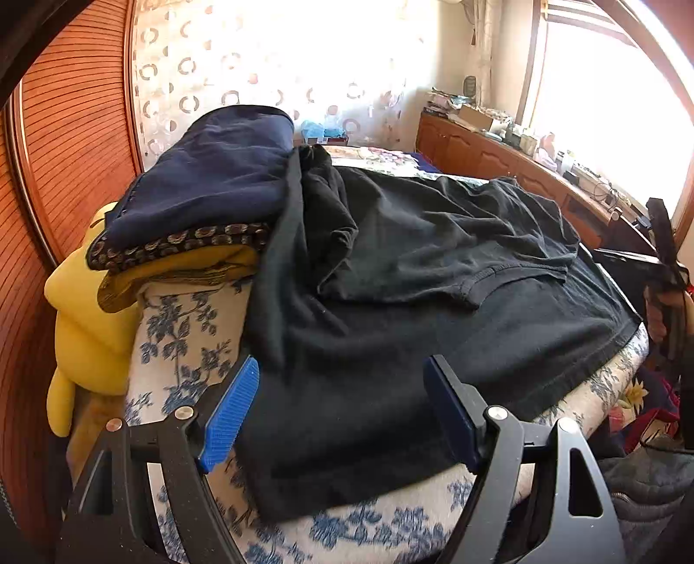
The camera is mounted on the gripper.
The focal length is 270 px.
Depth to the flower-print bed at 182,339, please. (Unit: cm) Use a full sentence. Along the camera's viewing axis, the flower-print bed at 182,339 is 16.1cm out.
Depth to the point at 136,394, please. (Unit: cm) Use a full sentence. Along the camera's viewing axis, the point at 136,394 is 12.5cm out.
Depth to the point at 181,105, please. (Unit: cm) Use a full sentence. Along the camera's viewing axis, the point at 181,105 is 129.0cm out.
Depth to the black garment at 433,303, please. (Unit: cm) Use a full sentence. Along the camera's viewing axis, the black garment at 433,303 is 19.4cm out.
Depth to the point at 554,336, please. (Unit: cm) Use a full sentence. Along the camera's viewing axis, the point at 554,336 is 17.0cm out.
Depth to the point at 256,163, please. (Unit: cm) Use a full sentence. Along the camera's viewing axis, the point at 256,163 is 21.8cm out.
